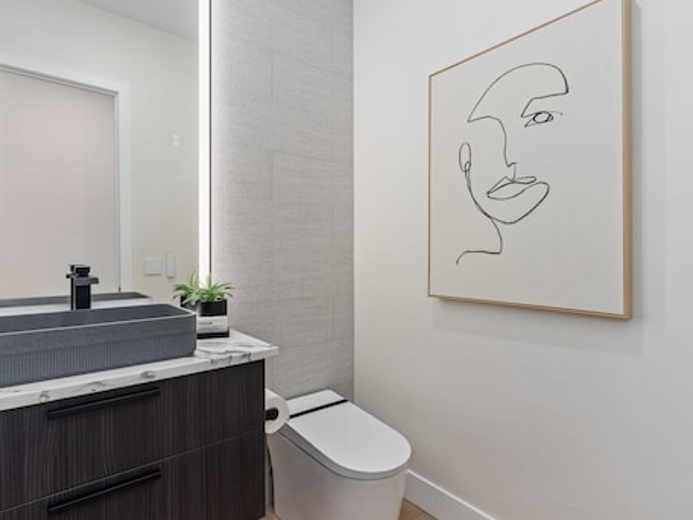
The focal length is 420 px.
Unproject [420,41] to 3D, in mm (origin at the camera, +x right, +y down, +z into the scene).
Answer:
(309, -919, 1771)

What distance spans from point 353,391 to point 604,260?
4.40ft

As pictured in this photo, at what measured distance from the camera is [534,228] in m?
1.36

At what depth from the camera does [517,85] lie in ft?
4.59

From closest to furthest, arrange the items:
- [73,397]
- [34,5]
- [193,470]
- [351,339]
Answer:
[73,397]
[193,470]
[34,5]
[351,339]

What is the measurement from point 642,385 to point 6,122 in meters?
2.02

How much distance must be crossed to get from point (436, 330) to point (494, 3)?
1.23 m

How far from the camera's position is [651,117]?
114 centimetres

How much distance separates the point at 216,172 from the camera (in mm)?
1669

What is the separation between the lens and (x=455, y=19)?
1.63 meters

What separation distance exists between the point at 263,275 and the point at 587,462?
52.3 inches

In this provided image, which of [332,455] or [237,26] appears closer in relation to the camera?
[332,455]

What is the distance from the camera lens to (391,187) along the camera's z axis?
1922mm

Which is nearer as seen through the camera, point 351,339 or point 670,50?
point 670,50

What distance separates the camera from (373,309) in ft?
6.65

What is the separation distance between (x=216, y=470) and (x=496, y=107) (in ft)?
4.74

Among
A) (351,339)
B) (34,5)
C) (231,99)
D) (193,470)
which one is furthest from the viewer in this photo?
(351,339)

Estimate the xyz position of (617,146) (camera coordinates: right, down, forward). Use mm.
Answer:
(758, -316, 1174)

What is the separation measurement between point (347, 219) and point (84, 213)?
3.68ft

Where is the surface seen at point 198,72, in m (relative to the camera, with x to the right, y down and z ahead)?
(-0.58, -0.73, 1.62)

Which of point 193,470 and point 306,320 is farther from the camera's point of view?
point 306,320

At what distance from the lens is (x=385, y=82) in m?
1.94

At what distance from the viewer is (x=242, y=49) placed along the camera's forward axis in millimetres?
1720
